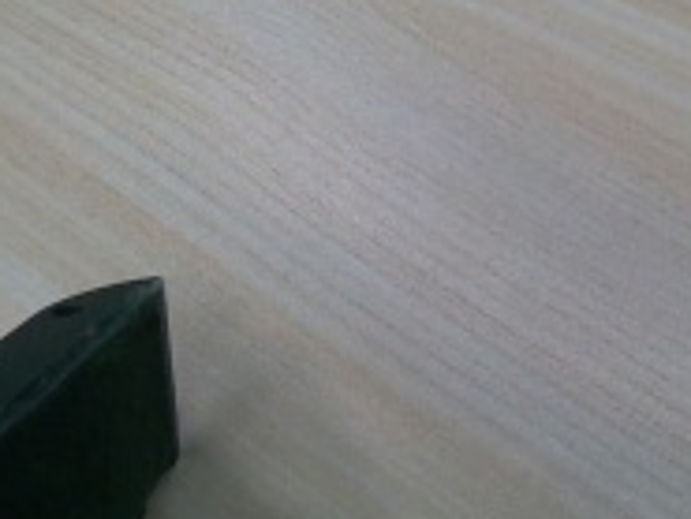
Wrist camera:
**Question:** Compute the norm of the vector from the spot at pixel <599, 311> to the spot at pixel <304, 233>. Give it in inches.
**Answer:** about 1.6 inches

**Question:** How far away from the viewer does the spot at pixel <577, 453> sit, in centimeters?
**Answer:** about 9.6 centimeters

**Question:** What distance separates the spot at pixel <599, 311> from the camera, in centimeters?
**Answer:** about 10.3 centimeters

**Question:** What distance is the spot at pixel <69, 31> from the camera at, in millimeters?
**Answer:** about 138 millimeters

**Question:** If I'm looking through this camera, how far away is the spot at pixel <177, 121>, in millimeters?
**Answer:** about 127 millimeters

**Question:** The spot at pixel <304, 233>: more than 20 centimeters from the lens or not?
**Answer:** nope

